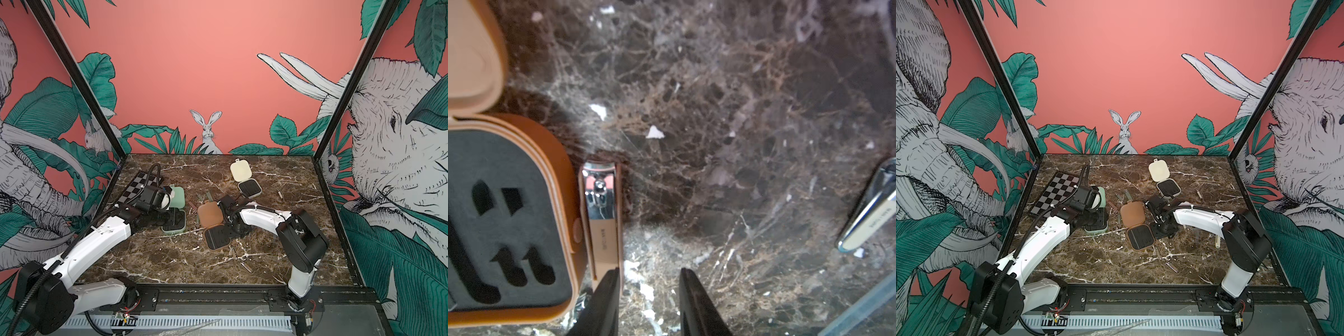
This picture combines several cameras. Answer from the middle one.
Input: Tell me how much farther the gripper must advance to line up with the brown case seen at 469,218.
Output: 0.3 inches
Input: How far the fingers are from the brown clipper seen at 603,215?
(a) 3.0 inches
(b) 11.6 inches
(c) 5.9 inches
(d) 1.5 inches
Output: (d)
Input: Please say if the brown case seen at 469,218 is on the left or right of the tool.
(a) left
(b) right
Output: (a)
